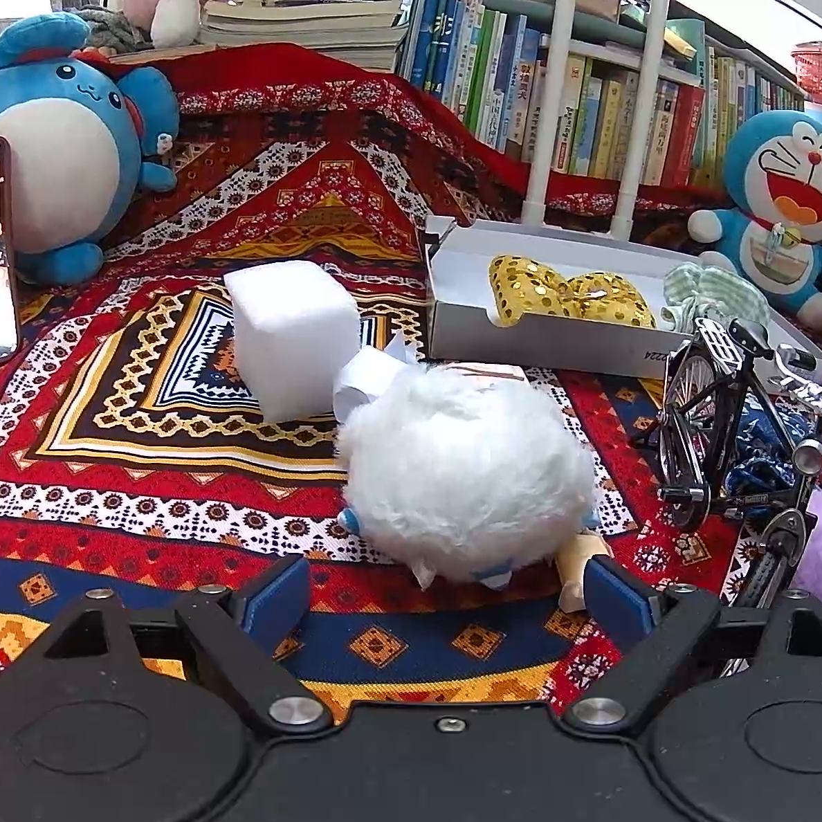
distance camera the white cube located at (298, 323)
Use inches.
8.0
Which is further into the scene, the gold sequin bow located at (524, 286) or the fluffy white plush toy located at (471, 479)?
gold sequin bow
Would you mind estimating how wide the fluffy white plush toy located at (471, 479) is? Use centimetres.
7.8
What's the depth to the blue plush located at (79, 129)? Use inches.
10.4
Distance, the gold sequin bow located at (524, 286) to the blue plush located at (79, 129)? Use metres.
0.361
